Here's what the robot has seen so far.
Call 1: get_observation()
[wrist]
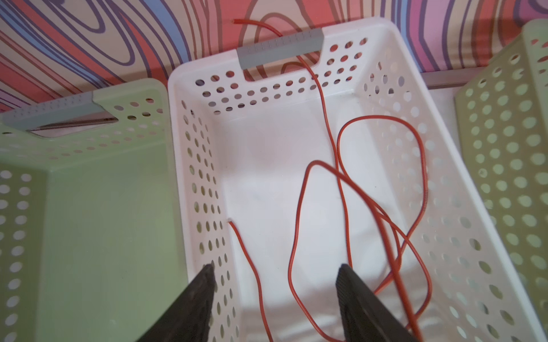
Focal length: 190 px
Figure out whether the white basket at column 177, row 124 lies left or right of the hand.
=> Left, no doubt.
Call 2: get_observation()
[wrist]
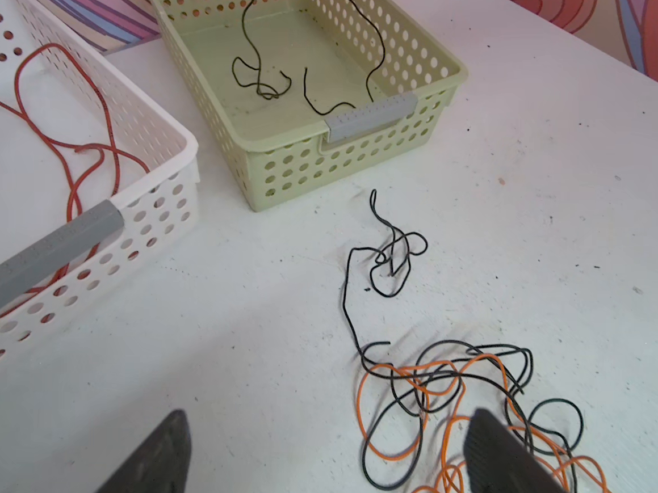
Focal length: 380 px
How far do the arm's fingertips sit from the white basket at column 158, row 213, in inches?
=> The gap is 8.2 in.
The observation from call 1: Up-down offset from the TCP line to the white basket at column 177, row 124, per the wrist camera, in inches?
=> Target offset 1.9 in up.
